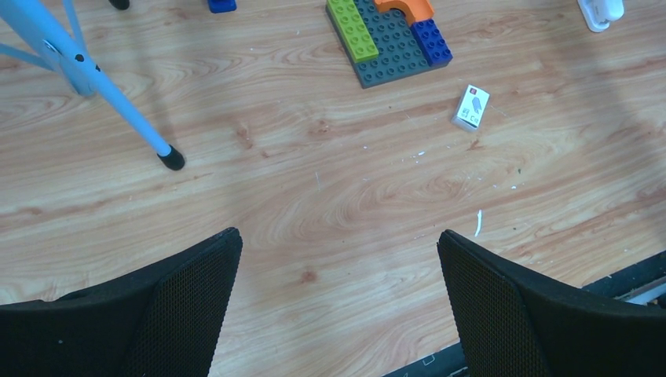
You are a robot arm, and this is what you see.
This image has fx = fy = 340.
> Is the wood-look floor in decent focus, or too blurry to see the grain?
Decent focus, grain visible
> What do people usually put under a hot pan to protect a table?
A trivet
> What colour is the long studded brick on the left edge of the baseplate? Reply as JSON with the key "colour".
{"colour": "green"}
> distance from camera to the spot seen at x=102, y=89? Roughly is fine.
25 centimetres
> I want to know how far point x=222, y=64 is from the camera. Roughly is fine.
40 centimetres
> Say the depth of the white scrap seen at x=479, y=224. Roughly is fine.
40 centimetres
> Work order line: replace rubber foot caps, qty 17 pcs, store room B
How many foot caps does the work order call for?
17 pcs
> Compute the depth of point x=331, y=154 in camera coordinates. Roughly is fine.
39 centimetres
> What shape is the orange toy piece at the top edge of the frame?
It is a curved arch shape.
